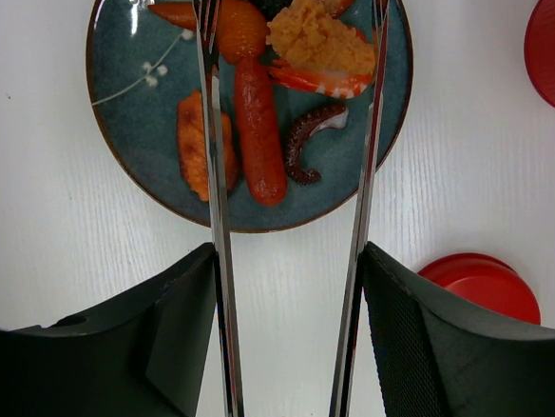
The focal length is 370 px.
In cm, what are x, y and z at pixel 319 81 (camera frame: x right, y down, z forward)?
(2.8, -8.3, 24.1)

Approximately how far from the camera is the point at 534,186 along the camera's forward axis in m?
0.28

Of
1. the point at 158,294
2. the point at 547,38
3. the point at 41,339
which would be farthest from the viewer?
the point at 547,38

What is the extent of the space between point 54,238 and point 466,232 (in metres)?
0.32

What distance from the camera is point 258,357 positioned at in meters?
0.31

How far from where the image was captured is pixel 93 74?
0.24 meters

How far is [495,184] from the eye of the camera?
276mm

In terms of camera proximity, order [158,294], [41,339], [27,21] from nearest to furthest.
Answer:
1. [41,339]
2. [158,294]
3. [27,21]

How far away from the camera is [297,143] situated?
251 mm

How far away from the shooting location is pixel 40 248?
0.957 ft

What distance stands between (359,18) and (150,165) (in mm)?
171

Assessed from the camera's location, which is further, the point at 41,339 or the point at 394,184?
the point at 394,184

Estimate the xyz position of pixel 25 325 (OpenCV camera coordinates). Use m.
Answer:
(-0.206, 0.095, 0.305)

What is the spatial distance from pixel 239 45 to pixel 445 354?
220 millimetres

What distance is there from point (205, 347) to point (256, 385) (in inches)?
8.27

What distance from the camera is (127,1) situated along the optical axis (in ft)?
0.78

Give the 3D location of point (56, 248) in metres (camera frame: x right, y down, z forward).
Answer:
(-0.173, 0.031, 0.291)

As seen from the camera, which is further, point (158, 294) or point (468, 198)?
point (468, 198)

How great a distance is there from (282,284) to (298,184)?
3.30 inches

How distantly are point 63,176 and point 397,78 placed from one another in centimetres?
25.1

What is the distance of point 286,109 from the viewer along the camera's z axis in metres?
0.26

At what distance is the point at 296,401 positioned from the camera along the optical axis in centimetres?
31.6

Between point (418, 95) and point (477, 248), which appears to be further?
point (477, 248)
